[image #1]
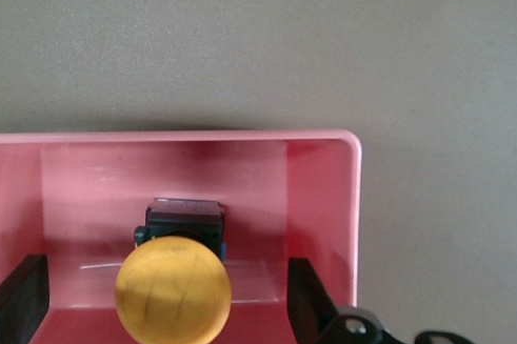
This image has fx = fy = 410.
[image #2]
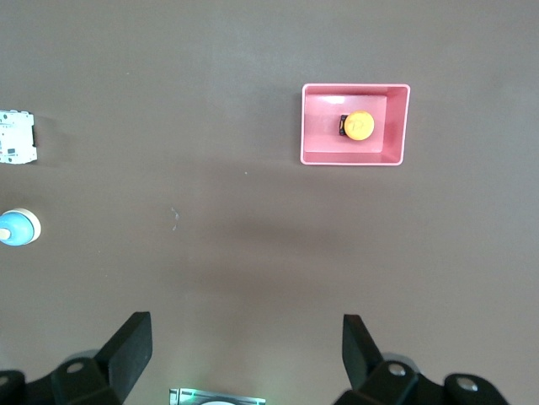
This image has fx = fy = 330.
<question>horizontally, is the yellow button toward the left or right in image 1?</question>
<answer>left</answer>
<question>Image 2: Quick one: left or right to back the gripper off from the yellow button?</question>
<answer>left</answer>
